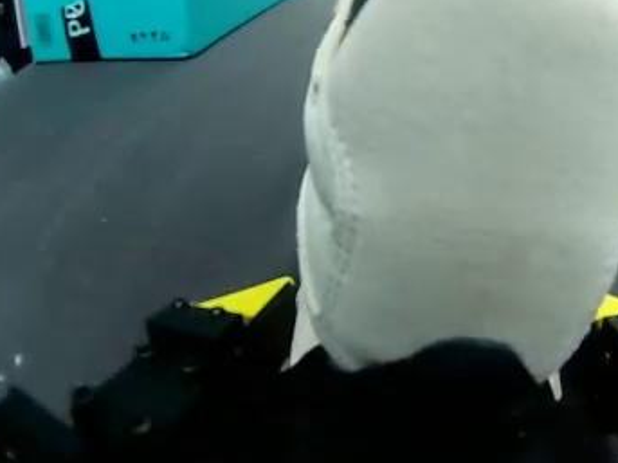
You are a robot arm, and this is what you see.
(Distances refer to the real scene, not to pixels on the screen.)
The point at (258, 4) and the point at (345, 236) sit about four hundred seventy-six millimetres from each other.
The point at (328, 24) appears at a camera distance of four hundred three millimetres.
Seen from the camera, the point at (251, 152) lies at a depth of two hundred twelve millimetres.
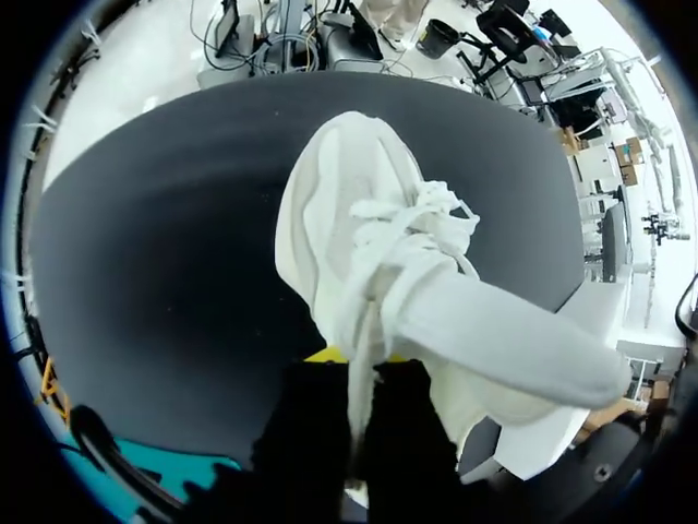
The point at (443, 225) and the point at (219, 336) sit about one hundred ninety-three millimetres from each other.
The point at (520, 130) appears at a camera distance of two hundred ninety millimetres.
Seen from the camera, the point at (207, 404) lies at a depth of one hundred sixty millimetres.
